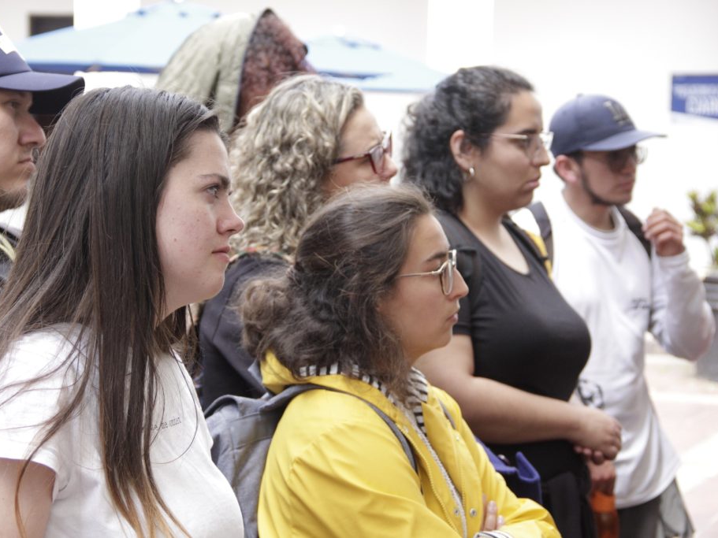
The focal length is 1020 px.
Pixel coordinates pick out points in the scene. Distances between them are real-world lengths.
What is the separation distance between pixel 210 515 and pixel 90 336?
345 millimetres

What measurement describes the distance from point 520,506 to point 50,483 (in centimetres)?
138

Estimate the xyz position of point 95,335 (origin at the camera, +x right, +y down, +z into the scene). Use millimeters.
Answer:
(-395, 99, 1529)

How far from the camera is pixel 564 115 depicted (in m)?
3.94

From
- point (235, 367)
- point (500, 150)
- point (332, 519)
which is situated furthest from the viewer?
point (500, 150)

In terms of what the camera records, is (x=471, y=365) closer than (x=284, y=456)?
No

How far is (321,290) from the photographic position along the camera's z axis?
2360 mm

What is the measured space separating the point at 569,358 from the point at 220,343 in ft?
3.33

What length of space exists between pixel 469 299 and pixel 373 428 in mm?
822

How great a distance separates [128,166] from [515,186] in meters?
1.81

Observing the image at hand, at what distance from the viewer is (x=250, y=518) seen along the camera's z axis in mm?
2173

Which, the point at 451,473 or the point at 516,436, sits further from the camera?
the point at 516,436

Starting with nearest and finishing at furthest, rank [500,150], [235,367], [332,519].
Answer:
[332,519]
[235,367]
[500,150]

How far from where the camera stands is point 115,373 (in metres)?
1.52

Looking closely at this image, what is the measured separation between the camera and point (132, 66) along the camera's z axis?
5955 mm

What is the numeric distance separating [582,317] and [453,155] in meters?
0.64

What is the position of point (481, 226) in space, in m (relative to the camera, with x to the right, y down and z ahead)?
(0.38, -0.13, 3.15)

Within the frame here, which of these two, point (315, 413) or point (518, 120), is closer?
point (315, 413)

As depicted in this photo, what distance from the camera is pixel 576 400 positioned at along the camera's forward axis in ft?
10.9

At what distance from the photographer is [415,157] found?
3.37 metres

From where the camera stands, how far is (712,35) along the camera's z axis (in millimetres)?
12497

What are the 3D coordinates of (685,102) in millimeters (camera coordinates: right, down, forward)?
(4021, -2050, 12649)

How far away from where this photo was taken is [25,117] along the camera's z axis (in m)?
2.35
